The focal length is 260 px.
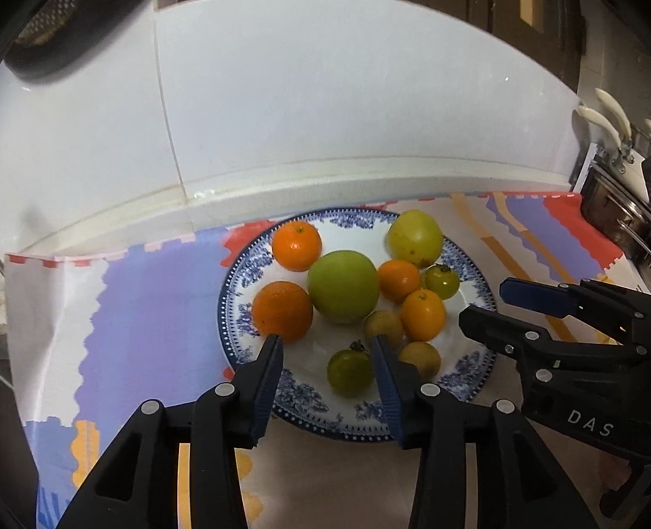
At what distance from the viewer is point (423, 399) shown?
6.8 centimetres

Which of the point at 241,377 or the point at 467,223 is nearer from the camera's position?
the point at 241,377

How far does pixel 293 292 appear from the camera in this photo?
15.8cm

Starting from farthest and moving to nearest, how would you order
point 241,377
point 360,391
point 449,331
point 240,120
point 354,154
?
point 354,154 → point 240,120 → point 449,331 → point 360,391 → point 241,377

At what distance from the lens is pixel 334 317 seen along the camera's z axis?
163 millimetres

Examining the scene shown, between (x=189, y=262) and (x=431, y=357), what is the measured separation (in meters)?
0.218

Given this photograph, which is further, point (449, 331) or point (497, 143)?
point (497, 143)

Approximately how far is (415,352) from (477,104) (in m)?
0.299

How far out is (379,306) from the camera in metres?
0.191

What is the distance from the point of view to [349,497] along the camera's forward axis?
0.099 metres

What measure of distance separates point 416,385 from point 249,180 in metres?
0.236

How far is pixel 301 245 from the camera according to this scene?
20.1cm

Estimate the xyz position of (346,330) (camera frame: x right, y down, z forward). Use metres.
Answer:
(0.014, 0.046, 0.176)

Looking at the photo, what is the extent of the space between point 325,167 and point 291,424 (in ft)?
0.764

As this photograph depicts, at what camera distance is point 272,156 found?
23.8 cm

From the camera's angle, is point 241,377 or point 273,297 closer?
point 241,377

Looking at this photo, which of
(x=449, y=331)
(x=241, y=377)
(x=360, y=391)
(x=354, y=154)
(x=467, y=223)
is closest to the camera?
(x=241, y=377)

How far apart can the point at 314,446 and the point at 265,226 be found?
0.202m

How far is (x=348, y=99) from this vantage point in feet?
0.700

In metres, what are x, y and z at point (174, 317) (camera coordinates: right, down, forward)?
(-0.123, 0.042, 0.183)

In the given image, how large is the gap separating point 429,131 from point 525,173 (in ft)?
0.756

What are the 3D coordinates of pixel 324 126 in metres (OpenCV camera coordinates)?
(-0.001, -0.134, 0.228)

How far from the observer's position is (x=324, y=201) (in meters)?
0.270
